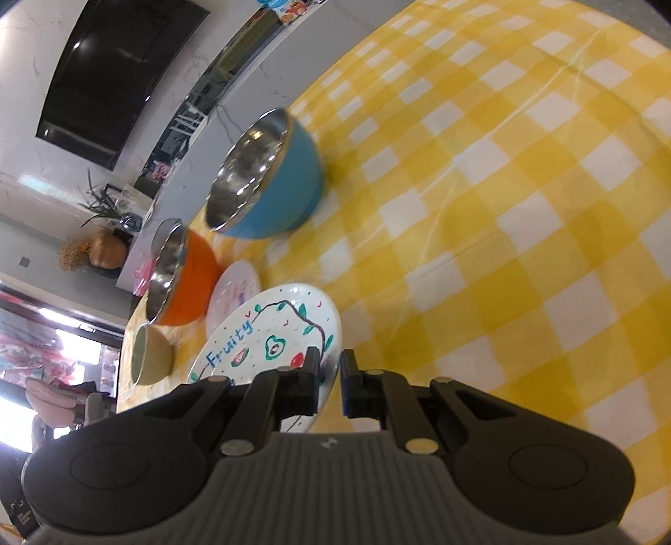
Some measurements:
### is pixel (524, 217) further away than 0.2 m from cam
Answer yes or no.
no

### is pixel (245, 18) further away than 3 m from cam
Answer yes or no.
no

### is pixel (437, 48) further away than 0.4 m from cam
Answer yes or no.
no

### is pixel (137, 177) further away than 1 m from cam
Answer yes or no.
yes

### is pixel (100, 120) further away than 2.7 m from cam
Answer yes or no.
no

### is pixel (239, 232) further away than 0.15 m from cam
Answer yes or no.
yes

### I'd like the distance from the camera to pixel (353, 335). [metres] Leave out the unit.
0.199

